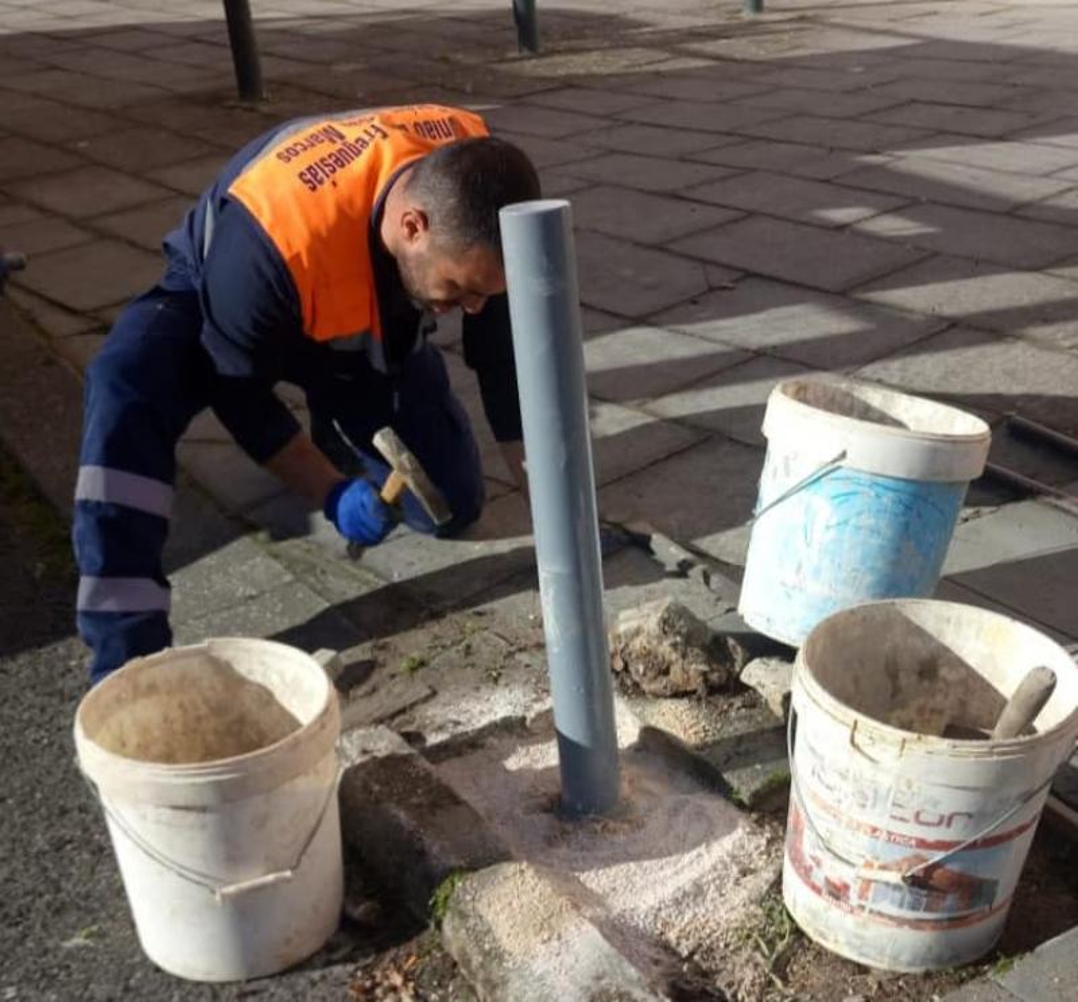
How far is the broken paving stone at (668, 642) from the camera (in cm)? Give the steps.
Opposite edges: (610, 655), (745, 655)
Real size ≈ 27.8 cm
Size in pixels = 745 - 610 = 135 px
Focal length ≈ 1400 px
Distance from the camera = focal length · real size / size in pixels = 1400 · 27.8 / 135 = 288.3 cm
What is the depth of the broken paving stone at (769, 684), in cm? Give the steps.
Opposite edges: (776, 657), (777, 717)
Real size ≈ 12.1 cm
Size in pixels = √((777 - 776)² + (717 - 657)²) = 60 px
Distance from the camera = focal length · real size / size in pixels = 1400 · 12.1 / 60 = 282.3 cm
